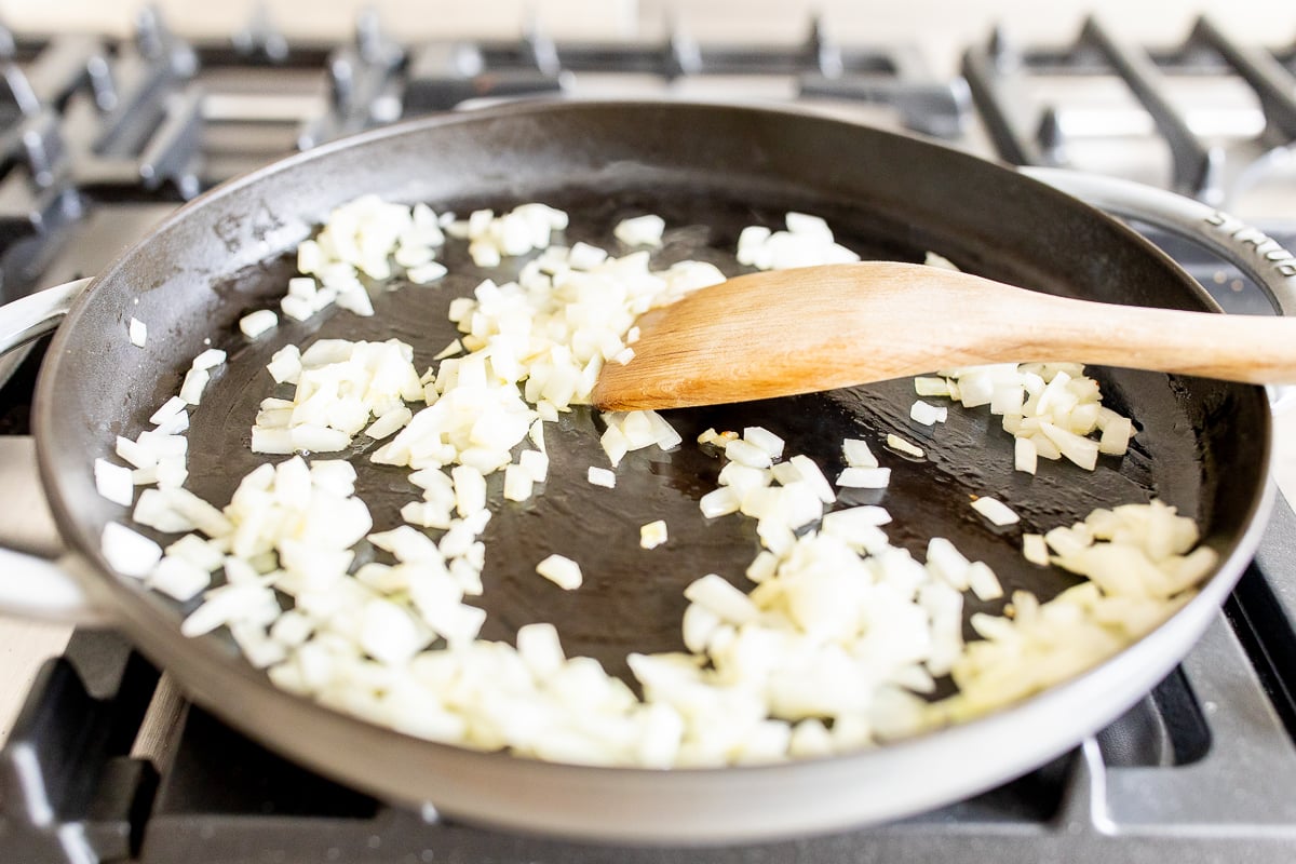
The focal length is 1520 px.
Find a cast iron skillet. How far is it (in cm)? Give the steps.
Pixel: (652, 485)
Edges: (44, 394), (1259, 475)
Span in pixels = √((1259 − 44)² + (475 − 394)²) = 1218 px
Actual span ≈ 30.0 cm
Depth = focal length × actual span ÷ span in pixels = 1520 × 30.0 ÷ 1218 = 37.4 cm
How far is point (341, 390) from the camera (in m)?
0.388
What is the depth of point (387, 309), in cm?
42.7
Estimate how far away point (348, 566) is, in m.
0.347
